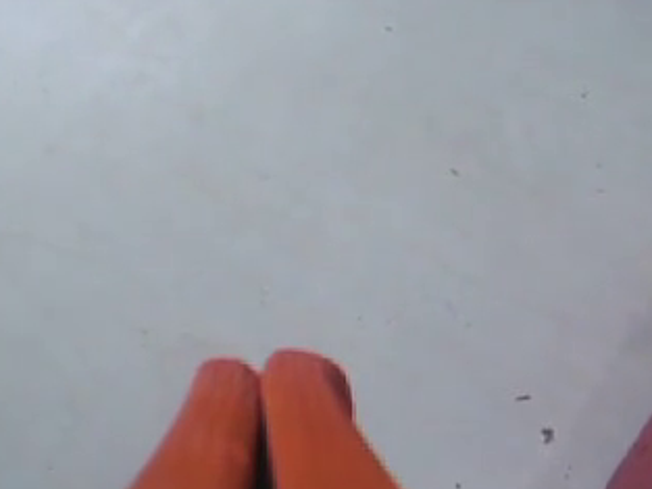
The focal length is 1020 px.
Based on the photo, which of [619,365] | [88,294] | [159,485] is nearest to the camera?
[159,485]

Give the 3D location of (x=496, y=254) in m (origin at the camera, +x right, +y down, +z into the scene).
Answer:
(0.042, 0.002, 0.260)

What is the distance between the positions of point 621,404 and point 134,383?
0.420ft

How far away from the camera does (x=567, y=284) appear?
256mm

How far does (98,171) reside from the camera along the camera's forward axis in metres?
0.288

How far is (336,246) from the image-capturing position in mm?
271

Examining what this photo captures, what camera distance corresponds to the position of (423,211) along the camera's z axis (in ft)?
0.867

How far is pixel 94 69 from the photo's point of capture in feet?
0.940

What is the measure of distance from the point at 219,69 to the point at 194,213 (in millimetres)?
40

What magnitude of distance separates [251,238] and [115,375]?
5.6 centimetres

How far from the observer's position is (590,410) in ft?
0.842

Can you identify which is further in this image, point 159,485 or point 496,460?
point 496,460

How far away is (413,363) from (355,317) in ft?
0.061

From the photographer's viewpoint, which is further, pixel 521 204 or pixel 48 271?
pixel 48 271

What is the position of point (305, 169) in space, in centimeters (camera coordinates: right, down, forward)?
(-0.6, -2.0, 27.2)

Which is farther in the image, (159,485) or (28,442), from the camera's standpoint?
(28,442)

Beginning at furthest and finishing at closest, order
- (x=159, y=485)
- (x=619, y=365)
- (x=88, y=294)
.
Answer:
1. (x=88, y=294)
2. (x=619, y=365)
3. (x=159, y=485)

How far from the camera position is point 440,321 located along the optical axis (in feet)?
0.868

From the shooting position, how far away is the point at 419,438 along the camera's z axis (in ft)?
0.878

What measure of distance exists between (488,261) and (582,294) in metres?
0.023

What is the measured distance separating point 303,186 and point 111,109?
61mm

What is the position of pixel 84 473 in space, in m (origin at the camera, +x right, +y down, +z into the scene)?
(-0.068, 0.064, 0.293)

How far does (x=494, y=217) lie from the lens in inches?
10.23
